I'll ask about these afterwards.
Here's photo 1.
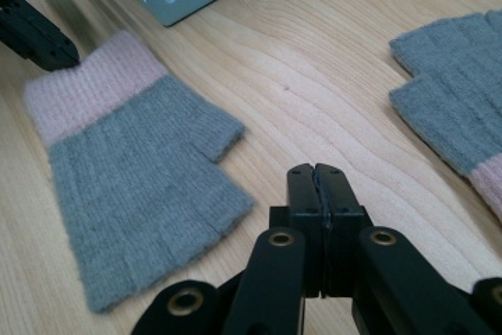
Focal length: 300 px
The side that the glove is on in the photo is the left.
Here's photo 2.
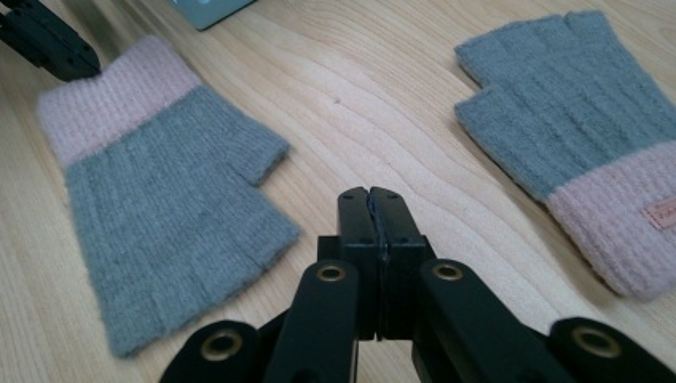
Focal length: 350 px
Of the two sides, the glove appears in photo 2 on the left.
